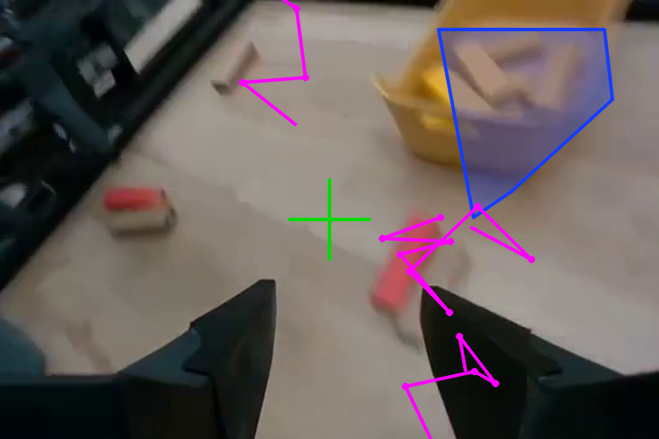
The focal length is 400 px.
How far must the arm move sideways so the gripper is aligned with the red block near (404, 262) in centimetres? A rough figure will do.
Should be 6 centimetres to the right.

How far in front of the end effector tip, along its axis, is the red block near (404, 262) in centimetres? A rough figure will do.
Roughly 18 centimetres ahead of the tips.

